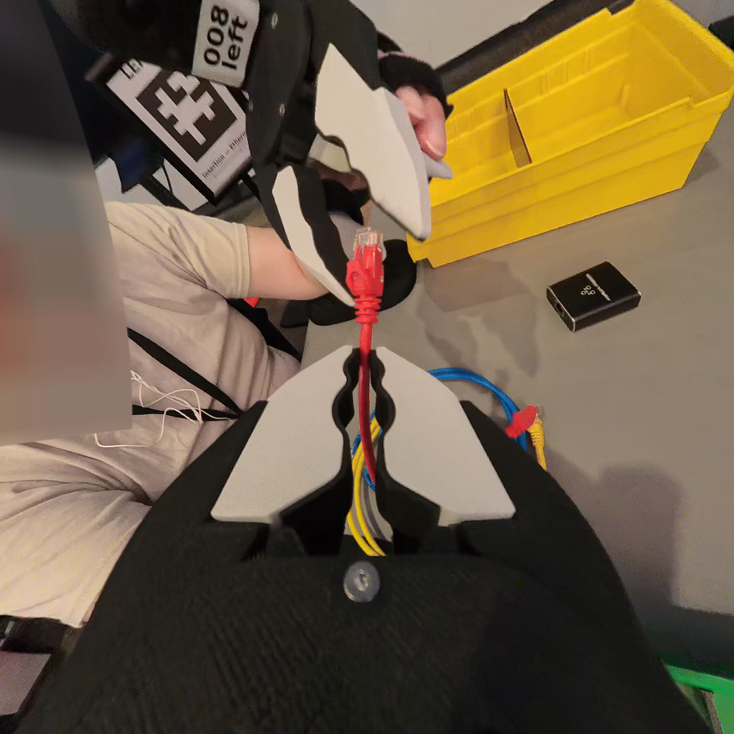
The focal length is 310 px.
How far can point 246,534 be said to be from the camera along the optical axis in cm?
6.1

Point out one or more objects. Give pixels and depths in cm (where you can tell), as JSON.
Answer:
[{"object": "grey table", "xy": [595, 397], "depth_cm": 27.4}, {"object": "red ethernet cord", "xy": [366, 397]}, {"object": "yellow bin", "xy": [576, 131], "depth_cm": 41.7}]

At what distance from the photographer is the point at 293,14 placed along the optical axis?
0.139 m

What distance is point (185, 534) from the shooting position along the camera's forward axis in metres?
0.061

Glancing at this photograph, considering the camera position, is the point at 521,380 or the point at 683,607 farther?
the point at 521,380

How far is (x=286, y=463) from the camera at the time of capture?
0.075 metres

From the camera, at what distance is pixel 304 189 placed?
15.7 cm

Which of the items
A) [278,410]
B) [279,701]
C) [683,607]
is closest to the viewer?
[279,701]

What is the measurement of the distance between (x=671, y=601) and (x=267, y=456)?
11.41 inches

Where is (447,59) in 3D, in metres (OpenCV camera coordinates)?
(0.563, -2.150, 2.155)

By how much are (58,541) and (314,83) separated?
1.265 feet

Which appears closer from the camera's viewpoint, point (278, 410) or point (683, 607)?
point (278, 410)

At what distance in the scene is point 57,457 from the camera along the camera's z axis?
0.993 feet

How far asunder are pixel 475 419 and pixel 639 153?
1.198 ft

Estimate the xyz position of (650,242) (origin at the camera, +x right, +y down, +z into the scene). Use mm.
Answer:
(286, -126, 311)

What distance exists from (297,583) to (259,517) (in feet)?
0.060

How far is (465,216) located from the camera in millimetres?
349

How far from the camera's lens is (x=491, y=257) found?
15.54 inches
